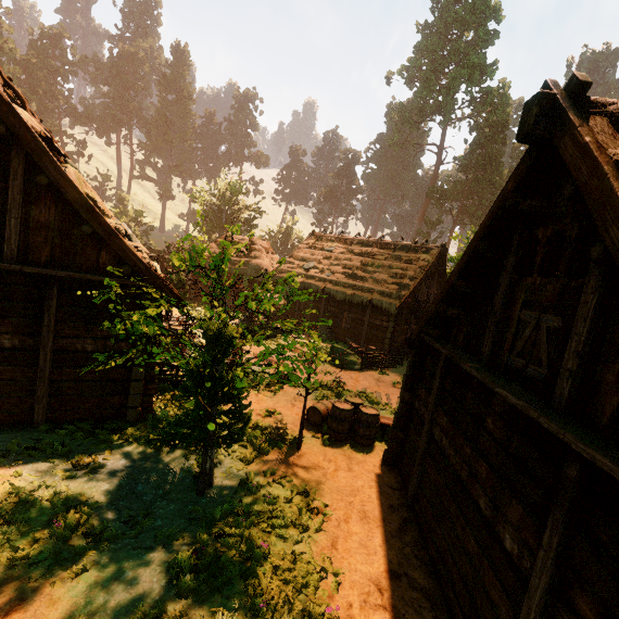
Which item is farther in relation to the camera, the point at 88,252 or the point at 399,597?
the point at 88,252

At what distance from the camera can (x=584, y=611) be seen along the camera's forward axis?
10.3 feet

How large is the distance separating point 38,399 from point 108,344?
1849 millimetres

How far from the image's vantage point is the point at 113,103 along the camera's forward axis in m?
58.7

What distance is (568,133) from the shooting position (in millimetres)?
4251

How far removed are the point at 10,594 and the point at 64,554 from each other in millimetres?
718

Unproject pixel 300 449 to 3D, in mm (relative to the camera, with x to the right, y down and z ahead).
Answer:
(-234, 3785, 9432)

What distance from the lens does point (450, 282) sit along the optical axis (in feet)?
24.4

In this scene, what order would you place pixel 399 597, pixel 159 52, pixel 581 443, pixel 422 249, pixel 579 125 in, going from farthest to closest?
1. pixel 159 52
2. pixel 422 249
3. pixel 399 597
4. pixel 579 125
5. pixel 581 443

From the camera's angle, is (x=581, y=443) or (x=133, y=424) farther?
(x=133, y=424)

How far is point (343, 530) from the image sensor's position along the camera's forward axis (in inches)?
267

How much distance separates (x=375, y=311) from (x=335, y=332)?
3.68 metres

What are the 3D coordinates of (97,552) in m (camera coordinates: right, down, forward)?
(-3.32, 3.81, 5.54)

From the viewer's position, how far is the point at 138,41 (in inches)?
2456

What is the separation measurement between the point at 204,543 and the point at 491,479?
4.75m

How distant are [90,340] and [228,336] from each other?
407cm

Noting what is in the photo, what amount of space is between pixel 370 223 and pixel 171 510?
72.2 metres

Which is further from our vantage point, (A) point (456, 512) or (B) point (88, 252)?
(B) point (88, 252)

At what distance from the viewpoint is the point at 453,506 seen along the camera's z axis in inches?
233

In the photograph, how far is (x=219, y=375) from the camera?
6831 mm

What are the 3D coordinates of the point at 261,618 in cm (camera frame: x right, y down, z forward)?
(-65, 423, 479)

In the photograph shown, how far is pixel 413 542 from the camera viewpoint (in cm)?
677

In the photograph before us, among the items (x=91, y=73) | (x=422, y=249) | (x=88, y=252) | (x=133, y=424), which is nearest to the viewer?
(x=88, y=252)
